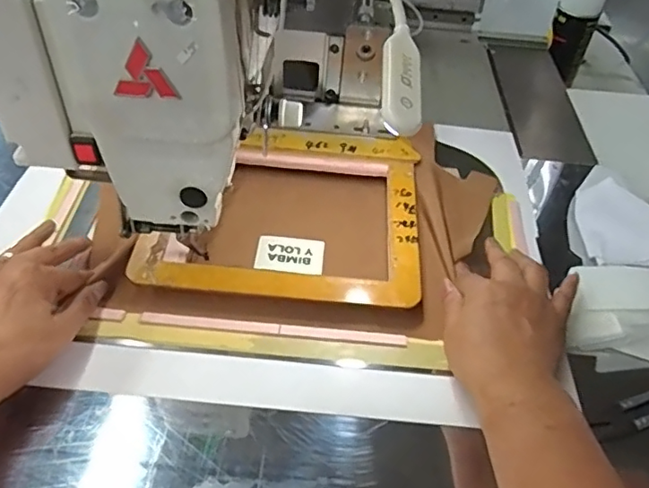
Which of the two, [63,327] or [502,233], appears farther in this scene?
[502,233]

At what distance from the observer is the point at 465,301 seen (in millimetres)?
420

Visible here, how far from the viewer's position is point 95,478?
1.177 ft

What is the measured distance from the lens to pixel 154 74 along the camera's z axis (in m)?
0.32

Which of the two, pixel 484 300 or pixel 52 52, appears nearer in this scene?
pixel 52 52

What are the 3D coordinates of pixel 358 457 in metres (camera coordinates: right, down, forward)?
(0.023, 0.144, 0.379)

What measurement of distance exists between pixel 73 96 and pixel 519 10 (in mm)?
910

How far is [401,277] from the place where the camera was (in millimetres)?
464

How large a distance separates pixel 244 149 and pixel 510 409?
350 millimetres

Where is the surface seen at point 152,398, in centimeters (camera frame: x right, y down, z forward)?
(-12.2, 11.0, 39.8)

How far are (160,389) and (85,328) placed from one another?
0.08 metres

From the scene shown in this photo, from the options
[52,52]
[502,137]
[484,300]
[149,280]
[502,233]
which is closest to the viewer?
[52,52]

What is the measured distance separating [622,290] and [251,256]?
0.32 metres

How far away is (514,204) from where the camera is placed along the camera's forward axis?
0.57 metres

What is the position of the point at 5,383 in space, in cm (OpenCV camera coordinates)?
(-20.1, 8.8, 35.5)

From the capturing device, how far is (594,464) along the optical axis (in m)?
0.31

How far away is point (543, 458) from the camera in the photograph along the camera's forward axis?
317 mm

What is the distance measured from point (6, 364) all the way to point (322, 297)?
226 mm

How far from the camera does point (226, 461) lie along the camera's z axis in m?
0.37

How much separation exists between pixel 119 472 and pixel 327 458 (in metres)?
0.14

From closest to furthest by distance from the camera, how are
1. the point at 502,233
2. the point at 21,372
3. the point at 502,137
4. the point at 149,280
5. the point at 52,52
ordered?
the point at 52,52
the point at 21,372
the point at 149,280
the point at 502,233
the point at 502,137

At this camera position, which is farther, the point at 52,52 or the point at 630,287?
the point at 630,287

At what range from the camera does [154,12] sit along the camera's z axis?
0.29 meters
